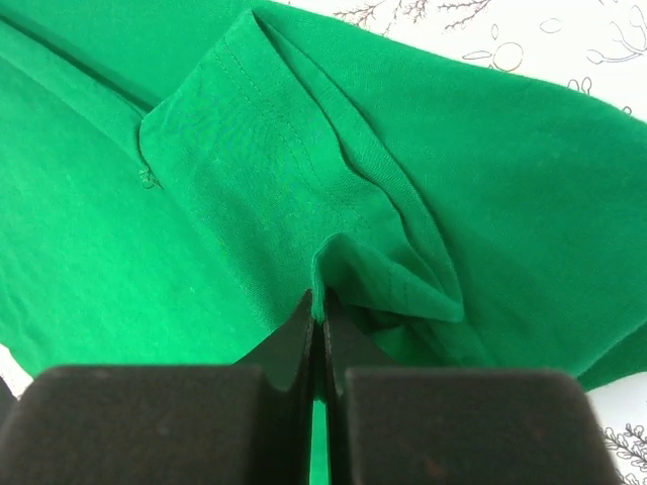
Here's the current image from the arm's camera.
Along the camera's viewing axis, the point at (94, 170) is 25.2cm out.
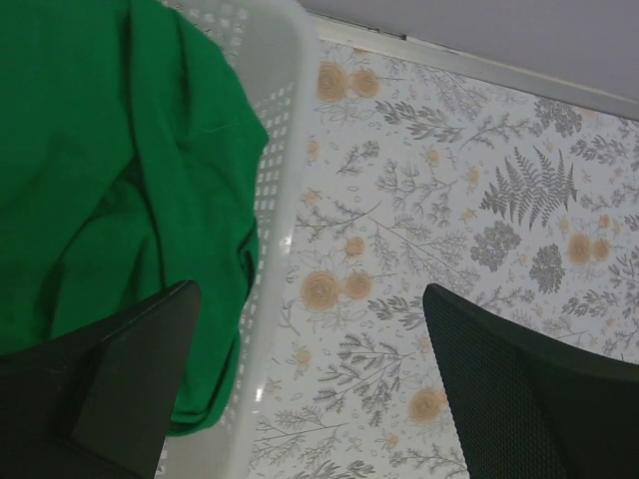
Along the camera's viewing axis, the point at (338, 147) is 38.2cm out.
